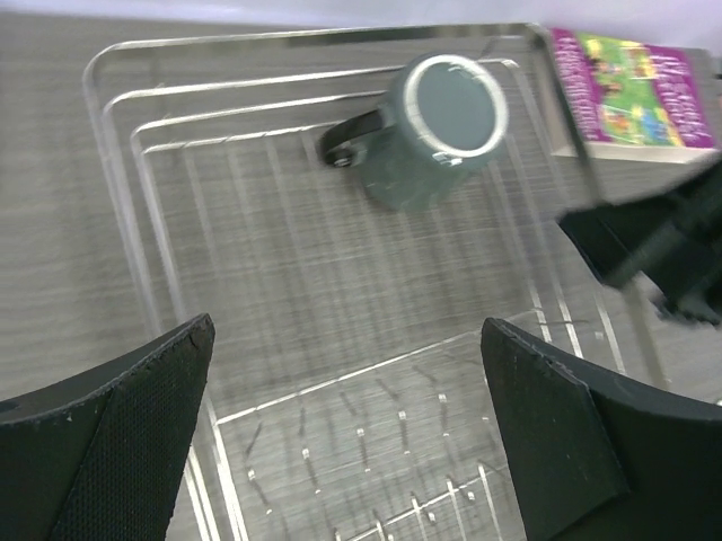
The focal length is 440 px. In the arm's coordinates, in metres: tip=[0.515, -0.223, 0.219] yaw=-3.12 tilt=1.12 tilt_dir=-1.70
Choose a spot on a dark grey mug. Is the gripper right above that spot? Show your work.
Dark grey mug: at (434, 130)
Where the gripper would land: (276, 352)
Error right in the picture ≈ 0.076 m
Error up in the picture ≈ 0.129 m
Picture right, in the arm's axes = (cos(yaw), sin(yaw)) = (cos(-3.12), sin(-3.12)) = (-1.000, -0.022)
Picture up, in the arm's axes = (-sin(yaw), cos(yaw)) = (0.022, -1.000)
Move = error right × picture right + error up × picture up = 0.076 × (-1.000, -0.022) + 0.129 × (0.022, -1.000) = (-0.073, -0.131) m
New position = tip + move = (0.515, -0.223) + (-0.073, -0.131) = (0.442, -0.354) m
Distance to move = √((-0.073)² + (-0.131)²) = 0.150 m
Lined up (within 0.02 m)? 0.150 ≥ 0.02, so no
